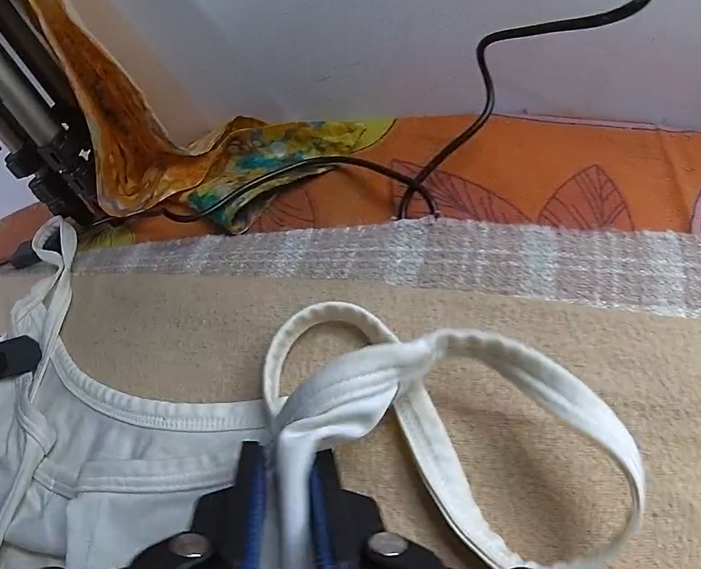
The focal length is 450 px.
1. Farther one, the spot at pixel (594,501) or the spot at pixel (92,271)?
The spot at pixel (92,271) is the more distant one.
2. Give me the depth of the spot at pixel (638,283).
12.9cm.
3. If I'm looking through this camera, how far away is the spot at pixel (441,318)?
About 14.1cm from the camera.
